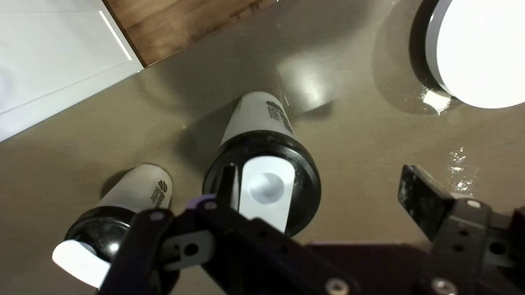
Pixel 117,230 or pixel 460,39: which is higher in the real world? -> pixel 117,230
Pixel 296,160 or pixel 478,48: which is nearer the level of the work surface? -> pixel 478,48
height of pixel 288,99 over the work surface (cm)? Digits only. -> 0.0
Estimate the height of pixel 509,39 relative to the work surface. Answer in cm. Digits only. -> 6.3
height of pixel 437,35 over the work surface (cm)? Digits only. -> 6.6
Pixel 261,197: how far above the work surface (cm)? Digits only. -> 21.7
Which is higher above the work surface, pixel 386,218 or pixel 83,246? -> pixel 83,246
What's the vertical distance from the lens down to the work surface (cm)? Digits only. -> 39.2
